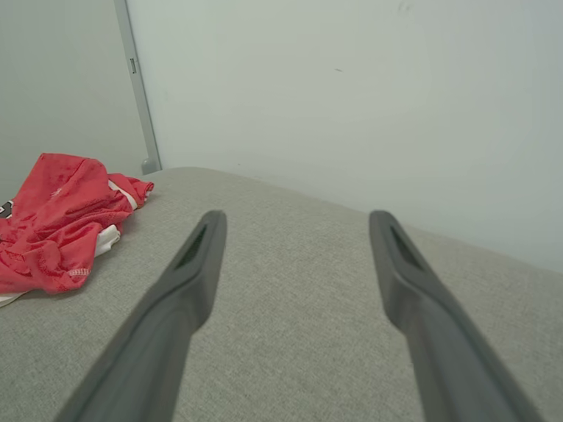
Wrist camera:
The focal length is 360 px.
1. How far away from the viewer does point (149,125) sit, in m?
About 1.002 meters.
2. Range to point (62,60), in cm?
79.5 centimeters from the camera.
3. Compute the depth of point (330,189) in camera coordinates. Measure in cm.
Maybe 68.5 centimeters.
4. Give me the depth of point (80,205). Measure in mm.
417 millimeters.
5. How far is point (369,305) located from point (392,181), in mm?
They're about 334 millimeters apart.
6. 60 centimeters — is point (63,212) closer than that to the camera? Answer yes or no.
Yes.
